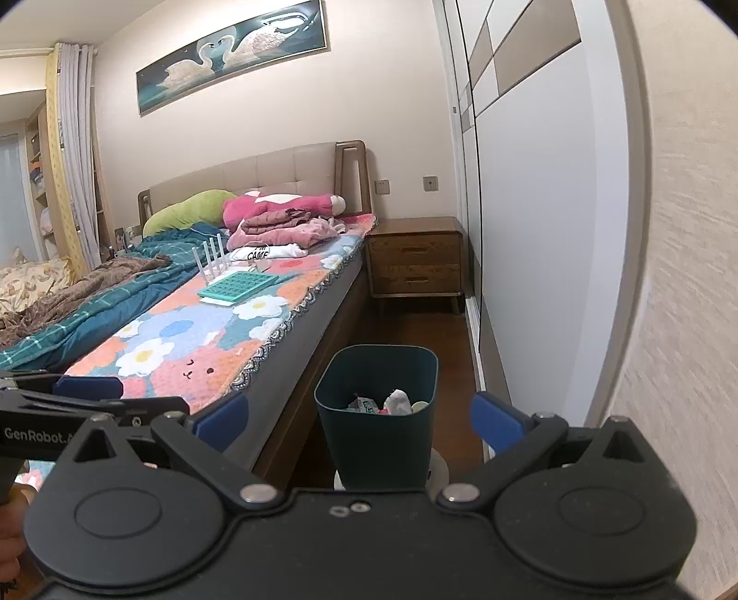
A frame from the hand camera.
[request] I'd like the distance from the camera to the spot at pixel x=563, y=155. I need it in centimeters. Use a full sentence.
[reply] Seen from the camera, the spot at pixel x=563, y=155 lies at a depth of 29.8 centimeters.
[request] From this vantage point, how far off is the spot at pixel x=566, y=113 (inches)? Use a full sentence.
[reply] From the lens, the spot at pixel x=566, y=113 is about 10.3 inches away.
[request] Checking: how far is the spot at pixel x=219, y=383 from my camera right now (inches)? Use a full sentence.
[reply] Along the camera's viewing axis, the spot at pixel x=219, y=383 is 24.1 inches out.
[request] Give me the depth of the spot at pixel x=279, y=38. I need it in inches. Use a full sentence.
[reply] The estimated depth of the spot at pixel x=279, y=38 from the camera is 59.1 inches.
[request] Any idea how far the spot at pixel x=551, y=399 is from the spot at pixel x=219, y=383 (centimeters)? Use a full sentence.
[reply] Measured point to point, the spot at pixel x=551, y=399 and the spot at pixel x=219, y=383 are 56.9 centimeters apart.
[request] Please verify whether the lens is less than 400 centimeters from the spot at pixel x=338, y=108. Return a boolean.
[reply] true
